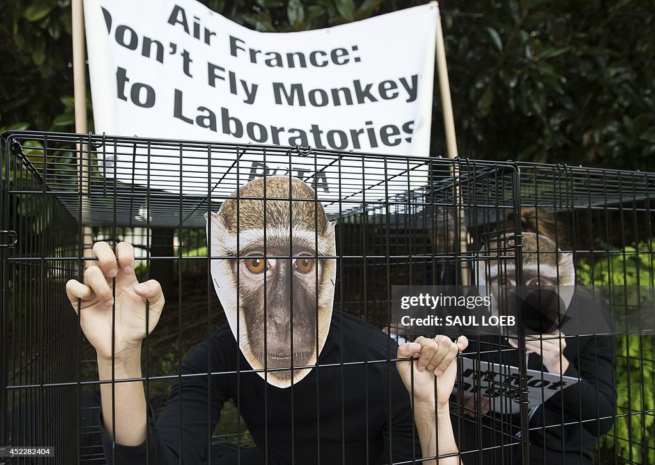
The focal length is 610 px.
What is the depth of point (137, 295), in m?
0.67
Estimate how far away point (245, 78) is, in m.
1.02
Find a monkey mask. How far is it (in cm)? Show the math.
Location: (276, 274)
Endpoints: (264, 178), (288, 386)
Apparent span = √((288 − 264)² + (386 − 178)²) = 209 px
Real span ≈ 27.5 cm
Distance from the camera = focal length × real span ÷ apparent span = 610 × 27.5 ÷ 209 = 80.3 cm
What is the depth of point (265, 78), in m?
1.04
